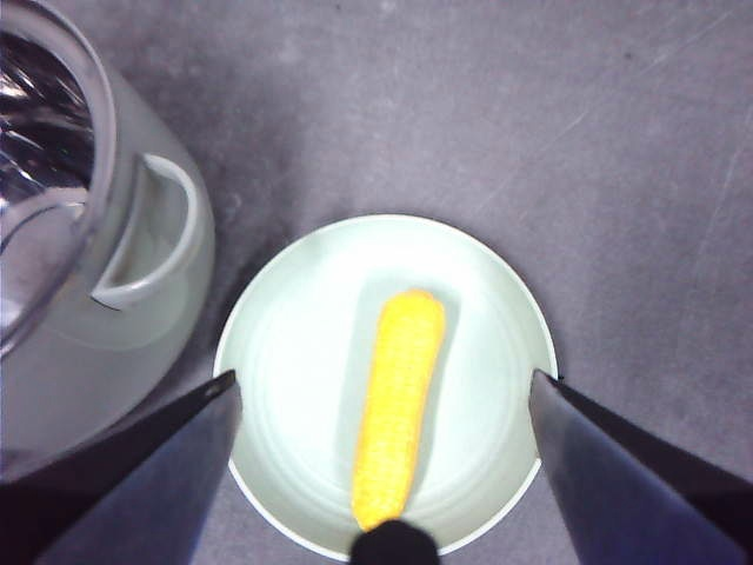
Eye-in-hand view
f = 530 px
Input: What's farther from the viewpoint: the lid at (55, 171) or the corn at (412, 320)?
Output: the lid
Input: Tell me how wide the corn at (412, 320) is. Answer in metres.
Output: about 0.031 m
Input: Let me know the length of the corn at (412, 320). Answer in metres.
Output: about 0.132 m
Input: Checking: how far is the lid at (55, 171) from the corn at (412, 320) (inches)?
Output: about 10.5 in
